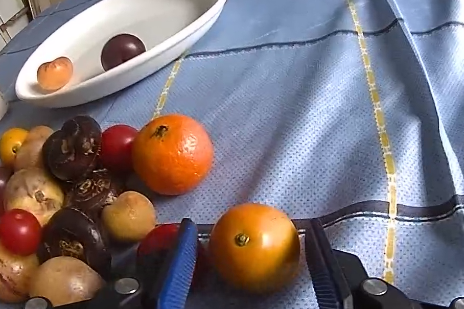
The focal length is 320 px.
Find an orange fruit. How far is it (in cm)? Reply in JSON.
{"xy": [254, 246], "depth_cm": 10.8}
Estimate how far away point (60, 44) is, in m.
0.343
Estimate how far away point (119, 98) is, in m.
0.251
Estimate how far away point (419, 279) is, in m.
0.113
